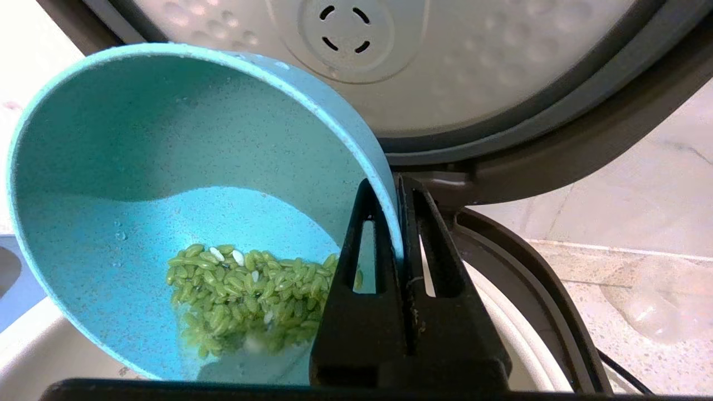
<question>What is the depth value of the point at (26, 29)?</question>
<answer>around 32.5 centimetres</answer>
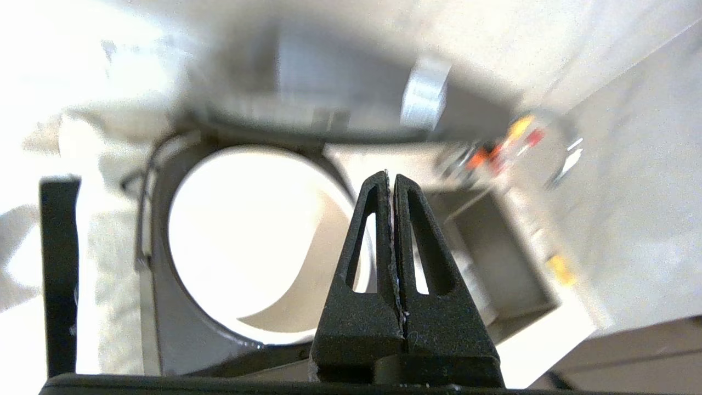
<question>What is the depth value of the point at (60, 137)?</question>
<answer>around 47.3 centimetres</answer>
